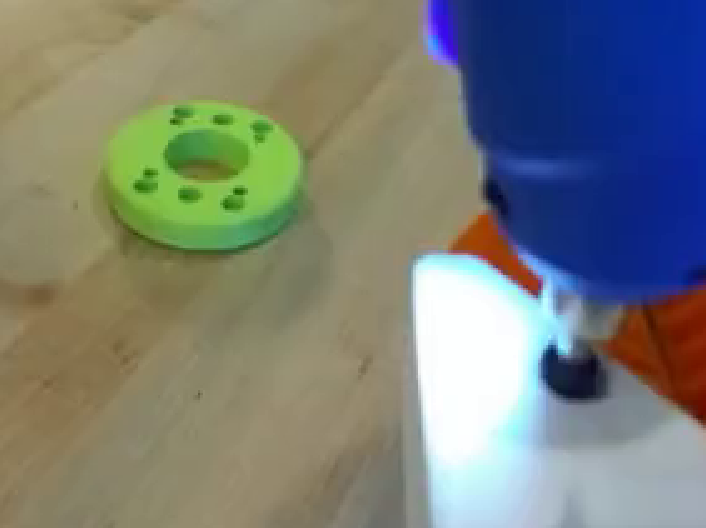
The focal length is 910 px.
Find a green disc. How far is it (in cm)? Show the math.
Position in the image: (204, 158)
Edge pixels: (106, 175), (301, 175)
Apparent size = 301 - 106 = 195 px
Real size ≈ 8.5 cm
Depth = focal length * real size / apparent size = 910 * 8.5 / 195 = 39.7 cm
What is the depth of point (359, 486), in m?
0.314
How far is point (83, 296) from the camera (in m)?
0.361
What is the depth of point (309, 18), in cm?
56.2
